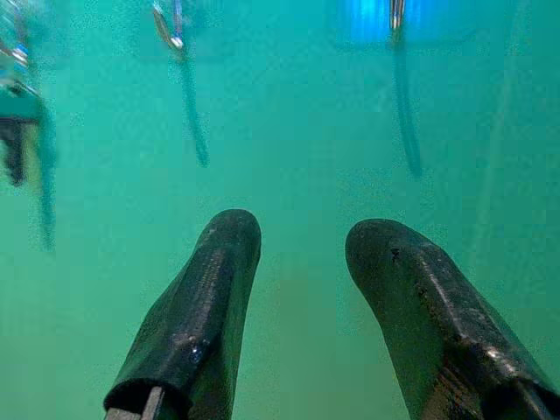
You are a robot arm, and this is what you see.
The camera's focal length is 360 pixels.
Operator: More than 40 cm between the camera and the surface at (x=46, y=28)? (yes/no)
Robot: No
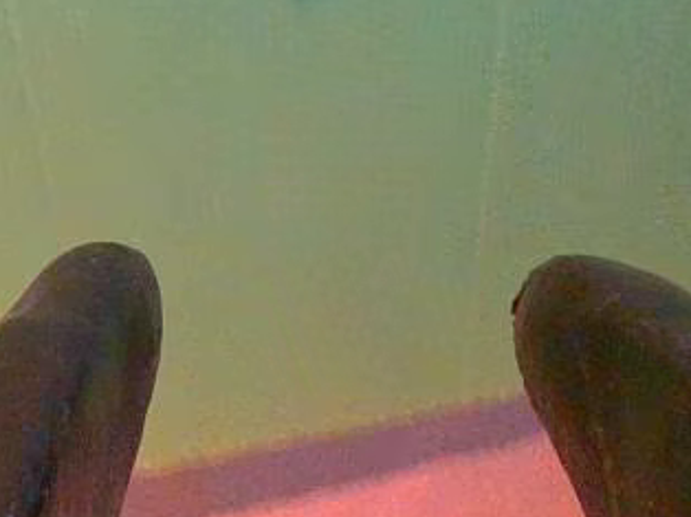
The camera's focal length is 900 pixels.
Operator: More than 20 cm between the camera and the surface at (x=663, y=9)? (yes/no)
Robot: Yes
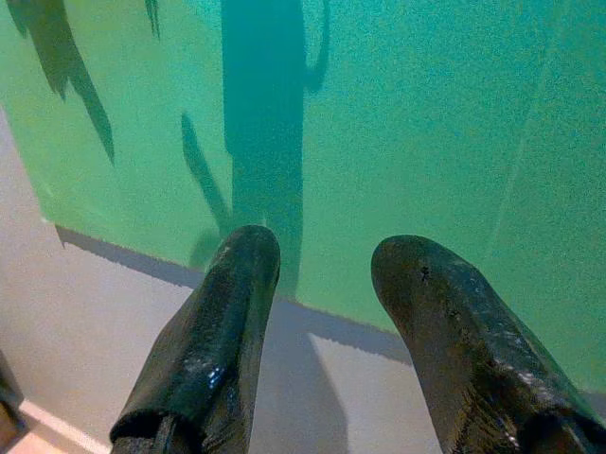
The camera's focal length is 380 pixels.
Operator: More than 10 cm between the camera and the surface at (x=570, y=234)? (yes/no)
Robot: Yes
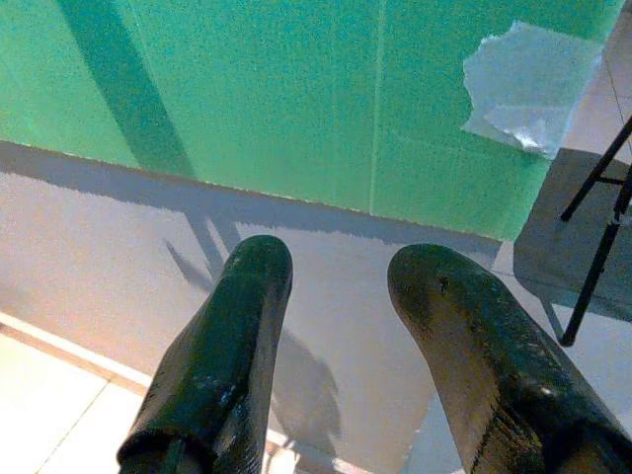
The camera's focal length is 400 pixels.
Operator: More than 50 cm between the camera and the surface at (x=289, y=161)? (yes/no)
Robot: No
